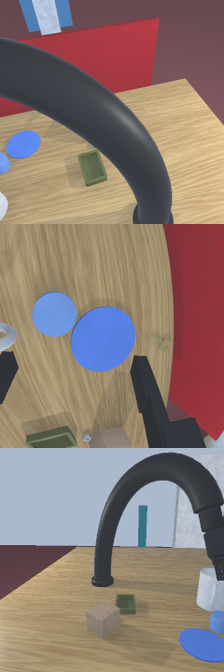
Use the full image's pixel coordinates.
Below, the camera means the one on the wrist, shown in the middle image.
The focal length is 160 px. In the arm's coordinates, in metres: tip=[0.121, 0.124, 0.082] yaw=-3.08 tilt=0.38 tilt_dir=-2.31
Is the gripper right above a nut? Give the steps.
Nut: pixel (86, 437)
Going straight down, the gripper lands at: (58, 323)
Error right in the image ≈ 0.042 m
Error up in the image ≈ -0.247 m
Image right, in the arm's axes = (cos(yaw), sin(yaw)) = (cos(-3.08), sin(-3.08)) = (-0.998, -0.062)
Image up, in the arm's axes = (-sin(yaw), cos(yaw)) = (0.062, -0.998)
Move = error right × image right + error up × image up = 0.042 × (-0.998, -0.062) + (-0.247) × (0.062, -0.998) = (-0.057, 0.244) m
New position = tip + move = (0.121, 0.124) + (-0.057, 0.244) = (0.064, 0.368) m
Length of the move = √((-0.057)² + 0.244²) = 0.251 m
Lined up (within 0.02 m)? 0.251 ≥ 0.02, so no
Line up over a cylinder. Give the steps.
Cylinder: pixel (54, 314)
Going straight down, the gripper lands at: (58, 323)
Error right in the image ≈ -0.003 m
Error up in the image ≈ 0.010 m
Image right, in the arm's axes = (cos(yaw), sin(yaw)) = (cos(-3.08), sin(-3.08)) = (-0.998, -0.062)
Image up, in the arm's axes = (-sin(yaw), cos(yaw)) = (0.062, -0.998)
Move = error right × image right + error up × image up = -0.003 × (-0.998, -0.062) + 0.010 × (0.062, -0.998) = (0.004, -0.010) m
New position = tip + move = (0.121, 0.124) + (0.004, -0.010) = (0.125, 0.114) m
Length of the move = √(0.004² + (-0.010)²) = 0.011 m
Lined up already (within 0.02 m)? 0.011 < 0.02, so yes
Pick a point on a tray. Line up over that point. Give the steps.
Tray: pixel (53, 442)
Going straight down, the gripper lands at: (58, 323)
Error right in the image ≈ -0.029 m
Error up in the image ≈ -0.255 m
Image right, in the arm's axes = (cos(yaw), sin(yaw)) = (cos(-3.08), sin(-3.08)) = (-0.998, -0.062)
Image up, in the arm's axes = (-sin(yaw), cos(yaw)) = (0.062, -0.998)
Move = error right × image right + error up × image up = -0.029 × (-0.998, -0.062) + (-0.255) × (0.062, -0.998) = (0.013, 0.256) m
New position = tip + move = (0.121, 0.124) + (0.013, 0.256) = (0.134, 0.380) m
Length of the move = √(0.013² + 0.256²) = 0.256 m
Lined up already (within 0.02 m)? 0.256 ≥ 0.02, so no
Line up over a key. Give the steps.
Key: pixel (162, 343)
Going straight down, the gripper lands at: (58, 323)
Error right in the image ≈ 0.180 m
Error up in the image ≈ -0.052 m
Image right, in the arm's axes = (cos(yaw), sin(yaw)) = (cos(-3.08), sin(-3.08)) = (-0.998, -0.062)
Image up, in the arm's axes = (-sin(yaw), cos(yaw)) = (0.062, -0.998)
Move = error right × image right + error up × image up = 0.180 × (-0.998, -0.062) + (-0.052) × (0.062, -0.998) = (-0.183, 0.041) m
New position = tip + move = (0.121, 0.124) + (-0.183, 0.041) = (-0.062, 0.165) m
Length of the move = √((-0.183)² + 0.041²) = 0.188 m
Lined up already (within 0.02 m)? 0.188 ≥ 0.02, so no
